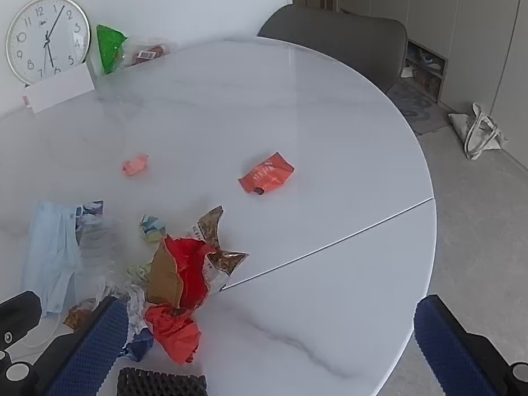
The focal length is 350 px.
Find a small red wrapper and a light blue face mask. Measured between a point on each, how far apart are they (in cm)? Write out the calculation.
Small red wrapper: at (275, 170), depth ≈ 49.9 cm
Light blue face mask: at (54, 254), depth ≈ 44.4 cm
Difference in the image plane ≈ 35.4 cm
Depth difference = 49.9 - 44.4 = 5.5 cm
Total distance = √(difference in the image plane² + depth difference²) = √(35.4² + 5.5²) = 35.8 cm
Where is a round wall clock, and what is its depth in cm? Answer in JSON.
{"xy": [47, 38], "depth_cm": 70.5}
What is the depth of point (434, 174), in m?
1.58
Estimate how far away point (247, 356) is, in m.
0.34
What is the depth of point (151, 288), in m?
0.35
